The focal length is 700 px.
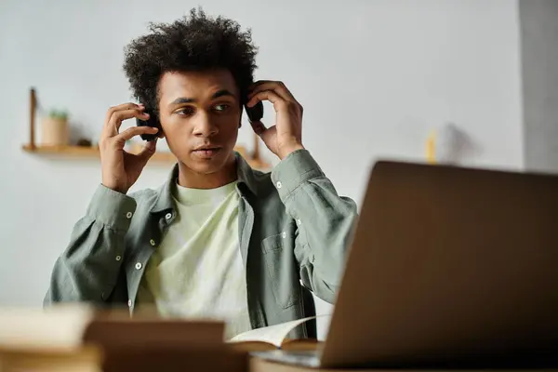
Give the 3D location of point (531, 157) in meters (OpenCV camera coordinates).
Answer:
(1.26, -0.14, 3.48)

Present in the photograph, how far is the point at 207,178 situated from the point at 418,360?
3.42ft

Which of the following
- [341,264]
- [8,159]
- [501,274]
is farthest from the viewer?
[8,159]

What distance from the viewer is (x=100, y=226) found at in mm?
1261

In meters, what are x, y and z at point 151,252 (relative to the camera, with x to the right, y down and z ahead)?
(-0.24, 0.12, 1.29)

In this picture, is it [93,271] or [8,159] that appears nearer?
[93,271]

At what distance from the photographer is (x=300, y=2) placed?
3.31 meters

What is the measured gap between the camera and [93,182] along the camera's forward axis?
3070mm

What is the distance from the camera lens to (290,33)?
328cm

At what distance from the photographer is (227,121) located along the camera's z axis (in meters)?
1.34

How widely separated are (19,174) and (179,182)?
72.5 inches

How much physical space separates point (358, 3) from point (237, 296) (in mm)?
2377

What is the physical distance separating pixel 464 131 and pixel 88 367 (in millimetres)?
3288

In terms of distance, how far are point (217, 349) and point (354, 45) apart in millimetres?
3118

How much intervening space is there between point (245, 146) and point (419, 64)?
951 mm

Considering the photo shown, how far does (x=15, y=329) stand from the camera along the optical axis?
12.1 inches

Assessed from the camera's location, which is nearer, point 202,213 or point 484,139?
point 202,213

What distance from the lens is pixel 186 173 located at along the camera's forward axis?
1417 millimetres

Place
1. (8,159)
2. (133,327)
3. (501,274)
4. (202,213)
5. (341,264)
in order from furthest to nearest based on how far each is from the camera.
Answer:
(8,159) → (202,213) → (341,264) → (501,274) → (133,327)

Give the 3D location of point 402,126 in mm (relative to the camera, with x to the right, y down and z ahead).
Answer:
(592, -284, 3338)

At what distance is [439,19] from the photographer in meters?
3.43

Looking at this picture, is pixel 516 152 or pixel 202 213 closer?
pixel 202 213

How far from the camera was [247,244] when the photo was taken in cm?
130
